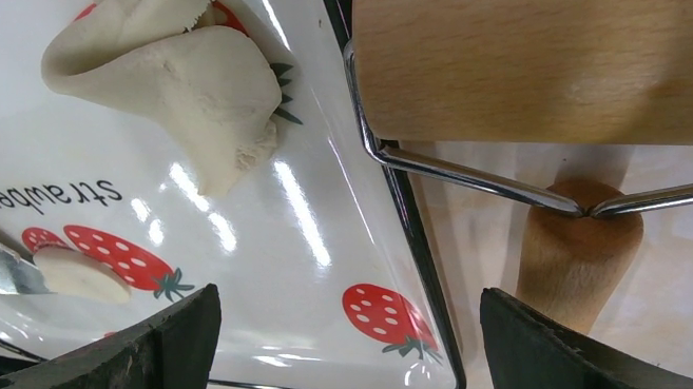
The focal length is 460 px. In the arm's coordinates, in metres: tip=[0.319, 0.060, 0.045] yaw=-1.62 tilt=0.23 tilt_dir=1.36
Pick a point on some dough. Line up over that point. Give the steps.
Dough: at (77, 274)
Spot straight below the gripper: (368, 232)
Gap right in the picture ~ -0.154 m
Gap up in the picture ~ -0.067 m
Picture right, in the arm's axes = (cos(yaw), sin(yaw)) = (cos(-1.62), sin(-1.62)) = (-0.049, -0.999)
Picture up, in the arm's axes = (-sin(yaw), cos(yaw)) = (0.999, -0.049)
Move = gap right * picture right + gap up * picture up = -0.154 * (-0.049, -0.999) + (-0.067) * (0.999, -0.049) = (-0.059, 0.157) m
Target = tip + move = (0.319, 0.060) + (-0.059, 0.157) = (0.260, 0.217) m
Distance to move = sqrt((-0.059)**2 + 0.157**2) = 0.168 m
Lined up already (within 0.02 m)? 0.168 >= 0.02, so no
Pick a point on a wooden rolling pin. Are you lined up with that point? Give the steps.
Wooden rolling pin: at (605, 60)
Spot straight below the gripper: (368, 232)
Gap right in the picture ~ 0.043 m
Gap up in the picture ~ 0.092 m
Picture right, in the arm's axes = (cos(yaw), sin(yaw)) = (cos(-1.62), sin(-1.62)) = (-0.049, -0.999)
Picture up, in the arm's axes = (-sin(yaw), cos(yaw)) = (0.999, -0.049)
Move = gap right * picture right + gap up * picture up = 0.043 * (-0.049, -0.999) + 0.092 * (0.999, -0.049) = (0.090, -0.047) m
Target = tip + move = (0.319, 0.060) + (0.090, -0.047) = (0.409, 0.013) m
Distance to move = sqrt(0.090**2 + (-0.047)**2) = 0.102 m
Lined up (within 0.02 m)? 0.102 >= 0.02, so no
